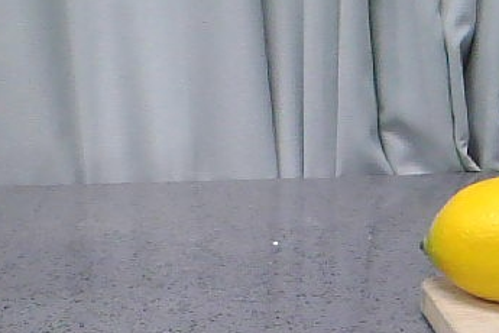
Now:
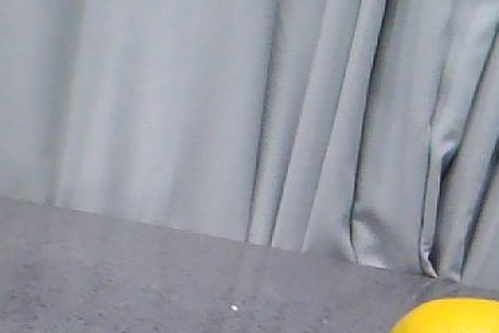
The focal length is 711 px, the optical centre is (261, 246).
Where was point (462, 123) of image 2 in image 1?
[473, 4]
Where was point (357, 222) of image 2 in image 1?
[387, 133]
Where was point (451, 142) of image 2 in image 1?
[466, 26]
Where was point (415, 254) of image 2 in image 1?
[453, 151]
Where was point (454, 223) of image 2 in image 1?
[487, 111]
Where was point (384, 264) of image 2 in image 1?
[422, 169]
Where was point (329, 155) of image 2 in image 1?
[342, 71]
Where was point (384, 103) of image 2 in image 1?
[387, 3]
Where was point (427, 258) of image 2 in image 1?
[466, 153]
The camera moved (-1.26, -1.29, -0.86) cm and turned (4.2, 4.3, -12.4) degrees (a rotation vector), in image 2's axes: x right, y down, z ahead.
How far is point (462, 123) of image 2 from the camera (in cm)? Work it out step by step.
Match in image 1: (473, 4)
Lens distortion: small
Without the rotation = (473, 4) rotated by (-4.2, -4.3, 12.4) degrees = (452, 108)
Shift in y = 108 - 123 = -15 px
Pixels from centre = 108 - 246 = -138 px
Depth = (focal length * move down - pixels from centre * move ahead) / shift = (711 * (-1.29) - (-138) * (-0.86)) / (-15) = (-917.19 - 118.68) / (-15) = -1035.87 / (-15) = 69.1 cm
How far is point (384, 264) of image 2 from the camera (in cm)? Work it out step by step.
Match in image 1: (422, 169)
Lens distortion: small
Without the rotation = (422, 169) rotated by (-4.2, -4.3, 12.4) degrees = (374, 252)
Shift in y = 252 - 264 = -12 px
Pixels from centre = 252 - 246 = 6 px
Depth = (focal length * move down - pixels from centre * move ahead) / shift = (711 * (-1.29) - 6 * (-0.86)) / (-12) = (-917.19 - (-5.16)) / (-12) = -912.03 / (-12) = 76.0 cm
